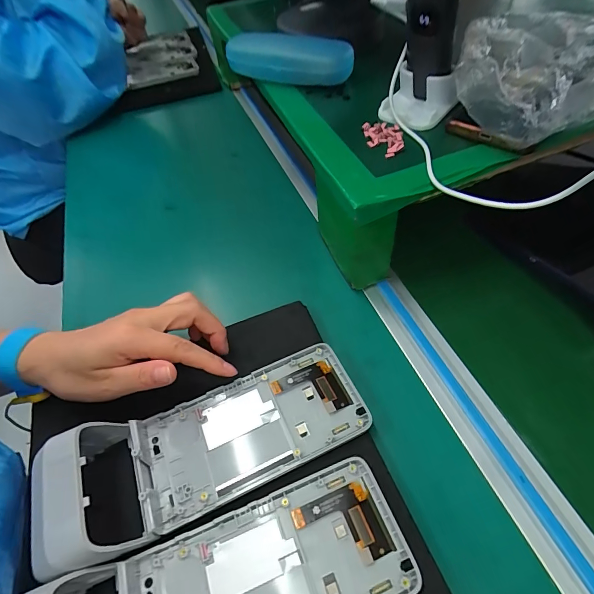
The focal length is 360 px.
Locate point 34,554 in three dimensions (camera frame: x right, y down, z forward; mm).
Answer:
(-152, 149, 208)

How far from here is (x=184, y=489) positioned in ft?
0.828

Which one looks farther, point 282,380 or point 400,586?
point 282,380

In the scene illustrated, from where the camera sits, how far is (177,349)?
0.894 feet

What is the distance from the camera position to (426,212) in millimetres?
373

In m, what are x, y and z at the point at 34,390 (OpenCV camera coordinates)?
(-0.213, 0.076, 0.292)

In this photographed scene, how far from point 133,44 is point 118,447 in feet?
2.999

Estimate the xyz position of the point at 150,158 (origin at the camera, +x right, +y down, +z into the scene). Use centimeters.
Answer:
(-28.1, -26.6, 69.1)

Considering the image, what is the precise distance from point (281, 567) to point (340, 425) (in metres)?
0.096

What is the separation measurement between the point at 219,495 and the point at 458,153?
33.1cm

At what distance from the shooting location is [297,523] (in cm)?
23.6

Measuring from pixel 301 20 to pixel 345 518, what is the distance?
583mm

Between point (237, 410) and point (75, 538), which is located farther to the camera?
point (237, 410)

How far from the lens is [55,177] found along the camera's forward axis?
69.2 centimetres

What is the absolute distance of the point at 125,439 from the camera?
28.2cm

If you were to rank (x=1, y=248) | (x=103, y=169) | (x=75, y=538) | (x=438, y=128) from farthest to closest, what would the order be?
(x=1, y=248), (x=103, y=169), (x=438, y=128), (x=75, y=538)

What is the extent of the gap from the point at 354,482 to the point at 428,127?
1.024ft

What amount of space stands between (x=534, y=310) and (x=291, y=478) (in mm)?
352

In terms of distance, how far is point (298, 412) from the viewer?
11.09 inches

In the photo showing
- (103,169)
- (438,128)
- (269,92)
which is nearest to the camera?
(438,128)

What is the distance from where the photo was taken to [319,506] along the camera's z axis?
241 millimetres

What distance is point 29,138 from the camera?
609 millimetres

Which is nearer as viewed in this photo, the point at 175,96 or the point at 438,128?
the point at 438,128
